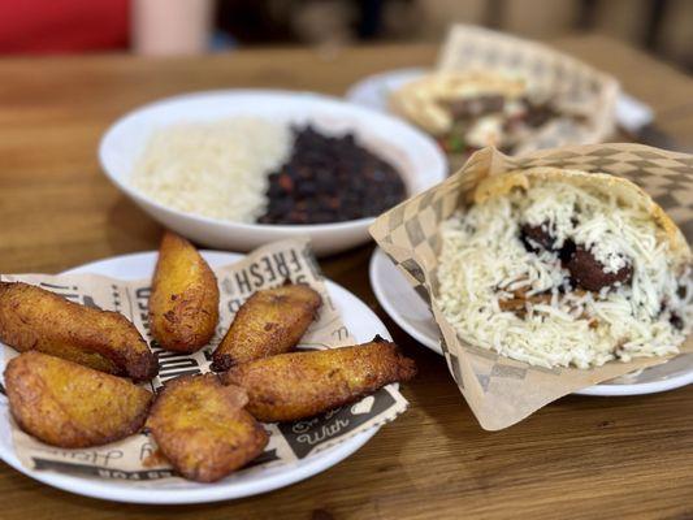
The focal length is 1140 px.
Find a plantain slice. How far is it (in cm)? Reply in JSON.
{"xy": [317, 378], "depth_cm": 50.4}
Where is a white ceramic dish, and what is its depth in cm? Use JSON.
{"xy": [273, 108], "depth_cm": 77.8}
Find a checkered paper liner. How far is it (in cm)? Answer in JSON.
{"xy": [541, 81], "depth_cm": 85.0}
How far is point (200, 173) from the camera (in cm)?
67.8
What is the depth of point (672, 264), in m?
0.585
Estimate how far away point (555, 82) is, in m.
0.844
